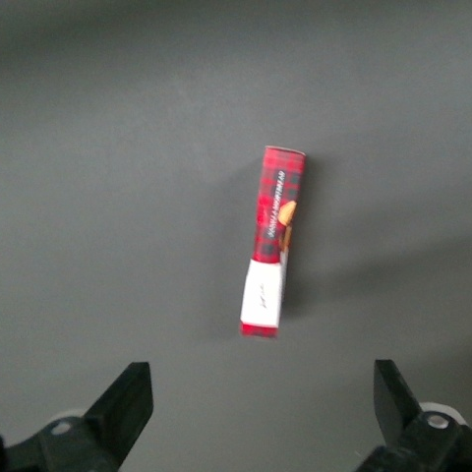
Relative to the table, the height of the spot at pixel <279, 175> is 0.102 m.
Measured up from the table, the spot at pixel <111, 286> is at 0.000 m.
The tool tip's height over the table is 0.344 m.
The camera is 0.493 m above the table.
